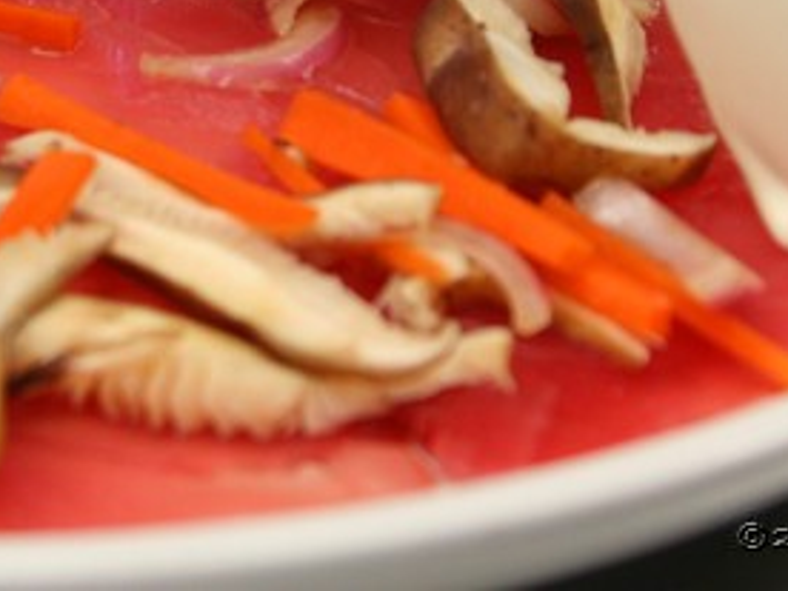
> In this picture, how far from the camera is the julienned carrot located at (472, 204)?
About 38.5 cm.
> In this picture, how far from the camera is the brown mushroom cap located at (529, 101)?
About 39.3 cm.
> In this picture, how far from the camera is pixel (198, 27)?
About 43.0 cm.
